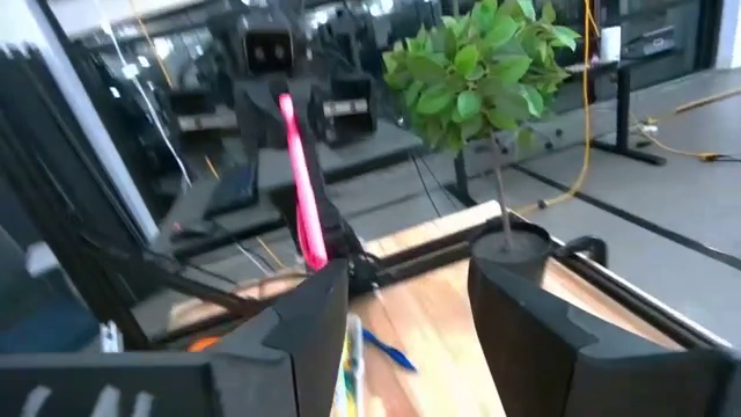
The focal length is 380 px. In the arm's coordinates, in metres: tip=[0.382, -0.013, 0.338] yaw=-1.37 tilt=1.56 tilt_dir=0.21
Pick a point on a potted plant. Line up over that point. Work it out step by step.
Potted plant: pixel (475, 74)
Going straight down, the gripper lands: below the picture
Error right in the picture ~ 0.097 m
Error up in the picture ~ 0.319 m
Picture right, in the arm's axes = (cos(yaw), sin(yaw)) = (cos(-1.37), sin(-1.37)) = (0.199, -0.980)
Picture up, in the arm's axes = (-sin(yaw), cos(yaw)) = (0.980, 0.199)
Move = error right * picture right + error up * picture up = 0.097 * (0.199, -0.980) + 0.319 * (0.980, 0.199) = (0.332, -0.032) m
Target = tip + move = (0.382, -0.013) + (0.332, -0.032) = (0.714, -0.045) m
Distance to move = sqrt(0.332**2 + (-0.032)**2) = 0.334 m
Already lined up (within 0.02 m)? 0.334 >= 0.02, so no
